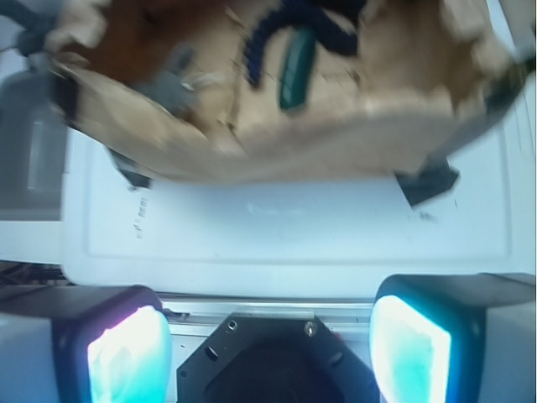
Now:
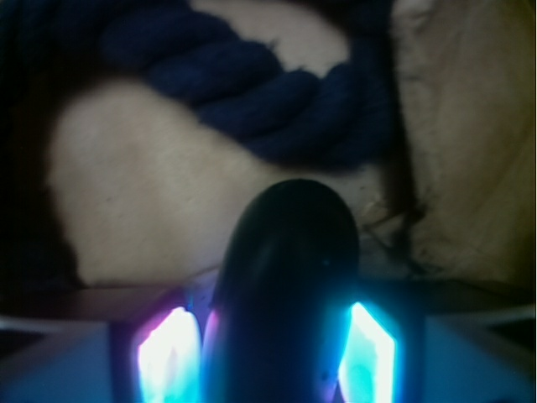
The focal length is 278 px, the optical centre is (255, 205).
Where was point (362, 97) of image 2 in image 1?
[353, 35]
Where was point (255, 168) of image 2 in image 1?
[324, 49]
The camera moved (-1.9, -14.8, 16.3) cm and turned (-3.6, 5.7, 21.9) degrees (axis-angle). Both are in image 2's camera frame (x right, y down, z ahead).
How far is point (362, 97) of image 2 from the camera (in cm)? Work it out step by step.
Match in image 1: (353, 35)
Lens distortion: too large to triangulate
Depth: about 4.7 cm
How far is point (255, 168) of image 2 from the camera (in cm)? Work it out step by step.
Match in image 1: (324, 49)
Lens distortion: small
Without the rotation = (324, 49) rotated by (3.6, -5.7, -21.9) degrees = (230, 17)
Shift in y = 17 - 168 = -151 px
Pixels from centre = 17 - 205 = -188 px
Depth = (focal length * move down - pixels from centre * move ahead) / shift = (278 * (-14.8) - (-188) * 16.3) / (-151) = (-4114.4 - (-3064.4)) / (-151) = -1050 / (-151) = 7.0 cm
